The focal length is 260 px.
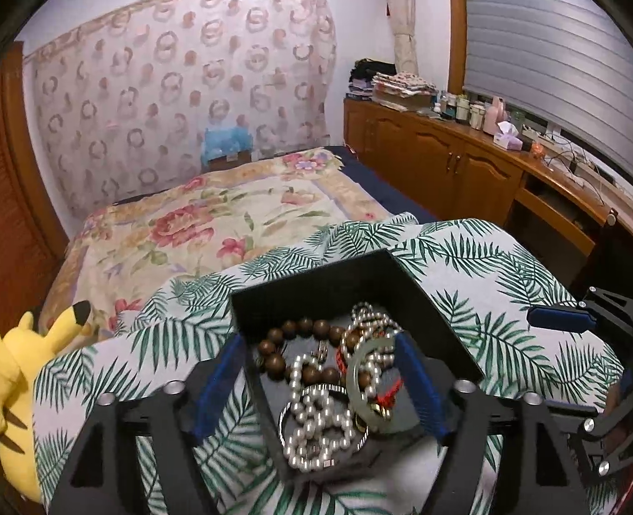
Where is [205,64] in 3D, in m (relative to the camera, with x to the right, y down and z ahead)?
(-0.757, -1.331, 1.258)

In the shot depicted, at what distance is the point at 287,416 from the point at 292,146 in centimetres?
200.6

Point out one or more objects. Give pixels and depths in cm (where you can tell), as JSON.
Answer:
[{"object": "black open box", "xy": [428, 319], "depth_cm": 16.7}, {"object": "wooden cabinet", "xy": [465, 169], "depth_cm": 110.8}, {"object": "palm-leaf cloth", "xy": [507, 277], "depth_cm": 25.0}, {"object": "brown wooden bead bracelet", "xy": [295, 332]}, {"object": "pale jade bangle", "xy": [352, 373]}, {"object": "yellow plush toy", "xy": [16, 381]}]

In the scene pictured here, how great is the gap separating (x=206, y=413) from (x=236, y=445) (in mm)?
114

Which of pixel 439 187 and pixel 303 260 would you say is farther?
pixel 439 187

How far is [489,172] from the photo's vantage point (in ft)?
3.22

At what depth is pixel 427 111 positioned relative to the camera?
1.30 meters

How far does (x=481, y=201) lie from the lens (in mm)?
1082

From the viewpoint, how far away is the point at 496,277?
0.25m

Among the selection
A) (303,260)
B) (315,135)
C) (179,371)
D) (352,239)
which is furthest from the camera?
(315,135)

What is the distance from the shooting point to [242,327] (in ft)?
0.60

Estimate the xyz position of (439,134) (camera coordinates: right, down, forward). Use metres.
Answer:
(0.672, -0.690, 1.184)

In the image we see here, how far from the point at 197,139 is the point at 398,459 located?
198.8cm

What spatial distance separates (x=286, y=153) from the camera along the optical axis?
1.88 meters

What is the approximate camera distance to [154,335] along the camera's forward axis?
0.661ft

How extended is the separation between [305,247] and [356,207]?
30.9 centimetres

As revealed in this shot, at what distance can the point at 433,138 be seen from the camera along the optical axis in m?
1.24

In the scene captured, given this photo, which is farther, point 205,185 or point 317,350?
point 205,185
